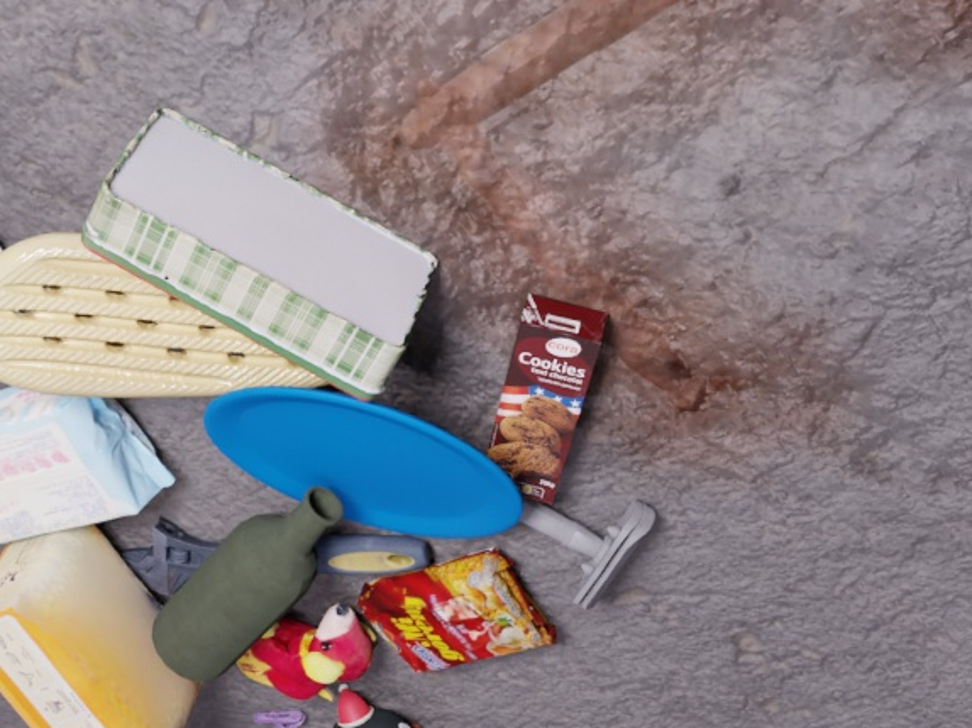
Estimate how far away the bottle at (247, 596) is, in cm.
115.9
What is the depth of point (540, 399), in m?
0.995
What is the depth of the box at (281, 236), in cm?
94.5
